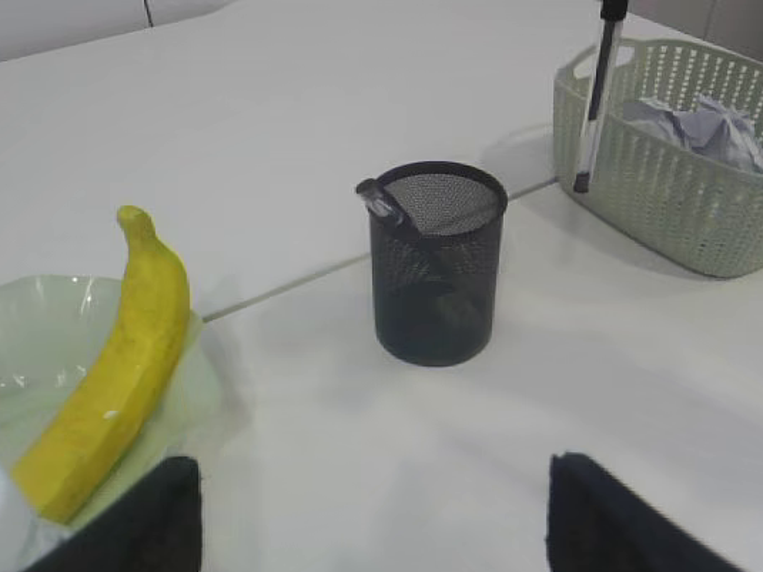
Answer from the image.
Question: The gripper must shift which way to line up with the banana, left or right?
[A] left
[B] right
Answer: A

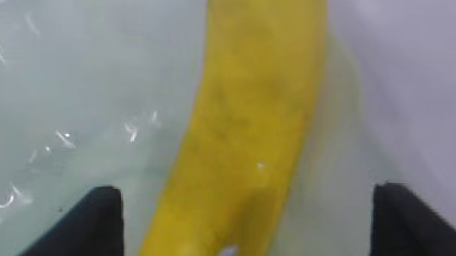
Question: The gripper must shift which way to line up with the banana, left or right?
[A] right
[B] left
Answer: B

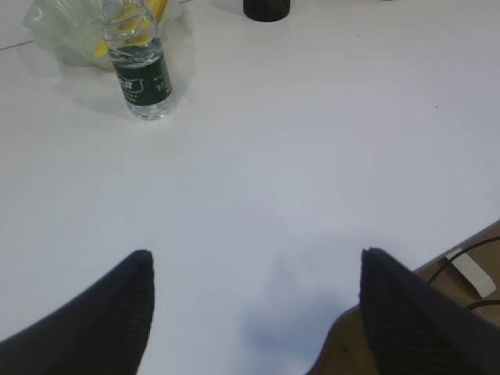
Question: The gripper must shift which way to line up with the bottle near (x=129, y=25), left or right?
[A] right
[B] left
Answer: B

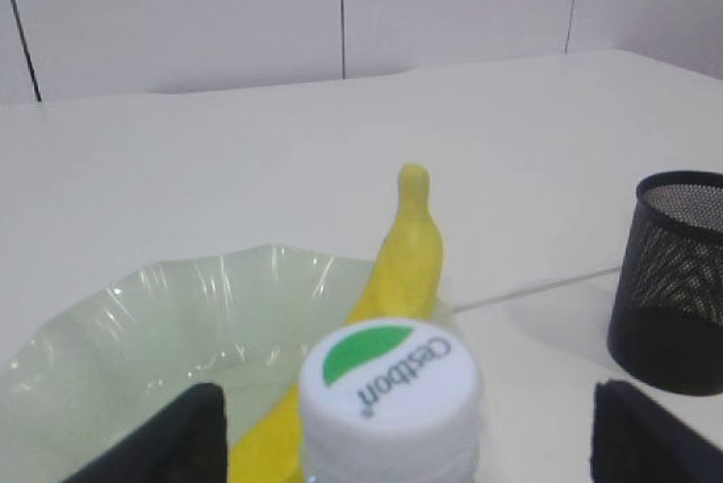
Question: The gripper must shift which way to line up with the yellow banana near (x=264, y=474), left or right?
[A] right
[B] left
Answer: B

